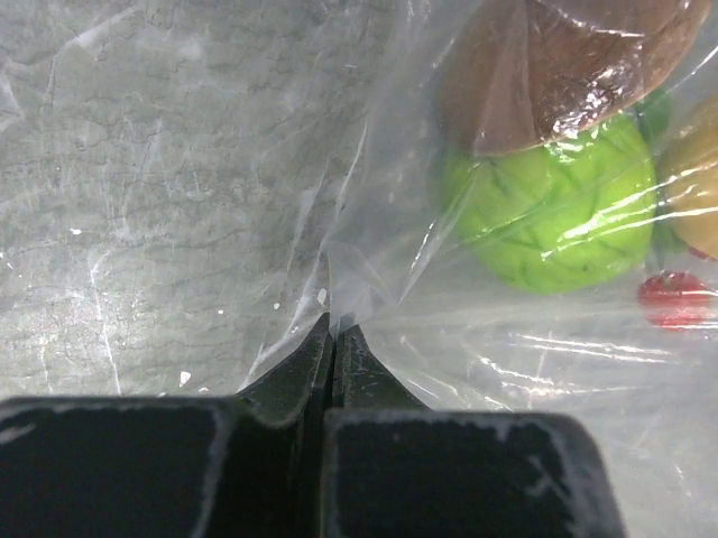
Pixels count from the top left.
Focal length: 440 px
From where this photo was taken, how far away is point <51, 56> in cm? 13.6
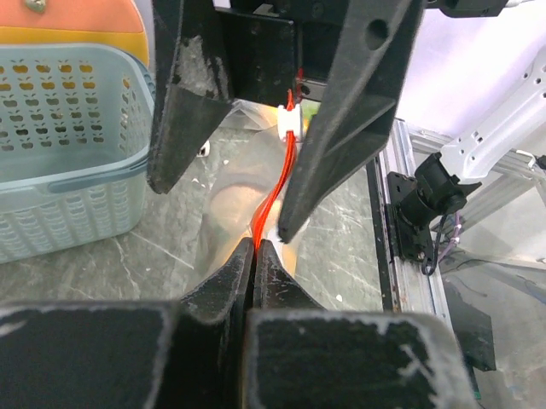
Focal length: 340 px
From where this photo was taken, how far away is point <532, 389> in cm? 89.9
